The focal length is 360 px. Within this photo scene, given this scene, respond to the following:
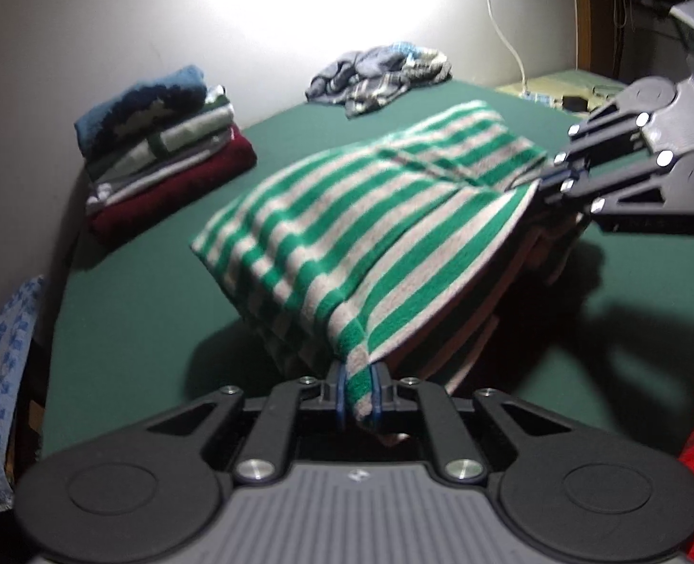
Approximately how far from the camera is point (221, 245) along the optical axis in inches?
8.40

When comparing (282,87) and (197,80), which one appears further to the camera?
(282,87)

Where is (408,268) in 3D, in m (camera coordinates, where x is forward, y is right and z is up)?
(0.172, 0.030, 0.007)

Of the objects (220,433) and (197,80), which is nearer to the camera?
(220,433)

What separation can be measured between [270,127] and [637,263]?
0.61 metres

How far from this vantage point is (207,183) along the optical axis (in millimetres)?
455

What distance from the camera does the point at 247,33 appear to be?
0.54 meters

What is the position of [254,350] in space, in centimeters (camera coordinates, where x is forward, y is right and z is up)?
(25.4, -6.9, -5.1)

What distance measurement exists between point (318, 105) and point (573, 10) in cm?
119.1

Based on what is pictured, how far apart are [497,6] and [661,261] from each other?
0.97 meters

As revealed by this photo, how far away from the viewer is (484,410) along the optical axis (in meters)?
0.08

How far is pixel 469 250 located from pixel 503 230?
2.3 cm

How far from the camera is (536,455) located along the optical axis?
58 mm

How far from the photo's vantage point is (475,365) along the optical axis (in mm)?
206

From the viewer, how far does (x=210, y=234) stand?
22.4 centimetres

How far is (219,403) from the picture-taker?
3.48 inches

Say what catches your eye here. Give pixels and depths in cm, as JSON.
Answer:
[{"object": "striped garment", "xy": [364, 229], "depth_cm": 19.1}]
